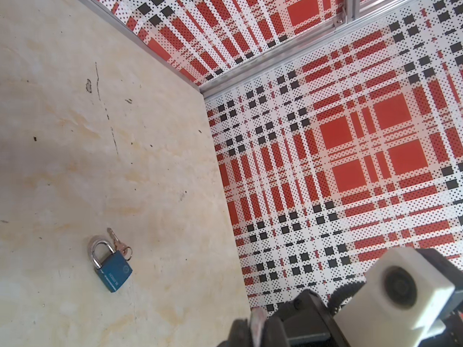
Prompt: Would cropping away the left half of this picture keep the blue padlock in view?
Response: no

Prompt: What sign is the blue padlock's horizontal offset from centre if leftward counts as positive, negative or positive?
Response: positive

